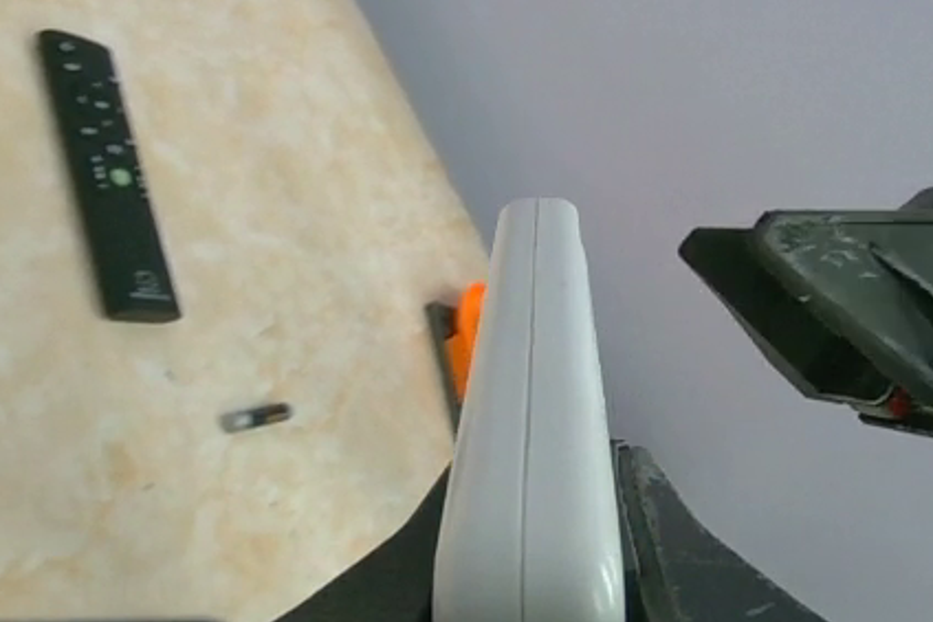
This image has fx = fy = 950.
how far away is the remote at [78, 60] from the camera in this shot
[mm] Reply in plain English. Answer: The remote at [78, 60] is at a depth of 470 mm.
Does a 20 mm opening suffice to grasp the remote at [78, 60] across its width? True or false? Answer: false
